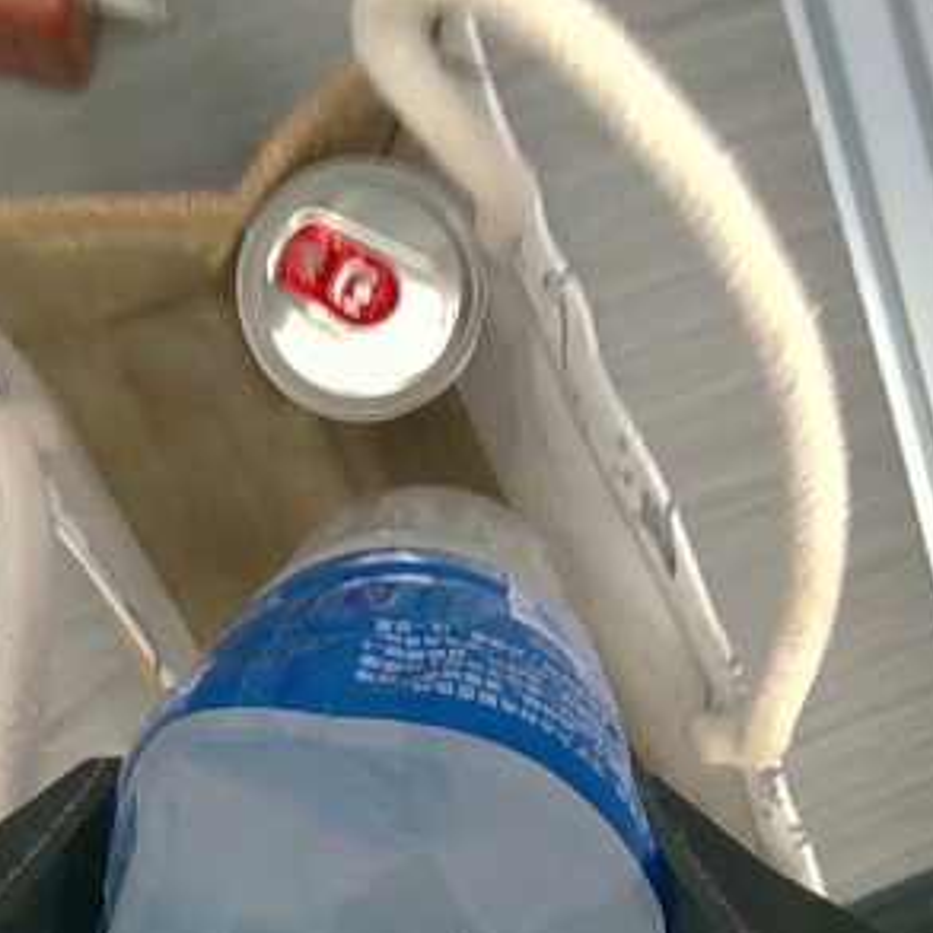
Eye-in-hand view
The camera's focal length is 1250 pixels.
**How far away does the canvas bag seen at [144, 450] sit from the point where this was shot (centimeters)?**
37.5 cm

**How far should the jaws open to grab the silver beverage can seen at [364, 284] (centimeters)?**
5.1 cm

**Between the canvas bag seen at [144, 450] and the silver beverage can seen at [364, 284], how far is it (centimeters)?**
14.0 cm

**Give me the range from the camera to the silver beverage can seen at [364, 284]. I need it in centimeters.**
25.4 cm

